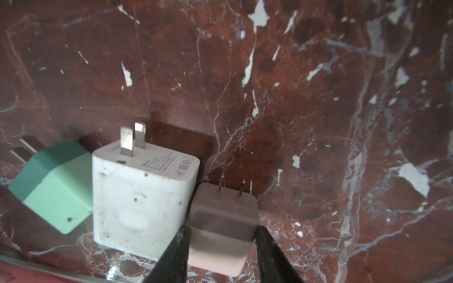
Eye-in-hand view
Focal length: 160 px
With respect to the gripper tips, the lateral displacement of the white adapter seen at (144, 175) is four centimetres to the left.
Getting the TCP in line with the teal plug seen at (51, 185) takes ten centimetres to the left and two centimetres up.
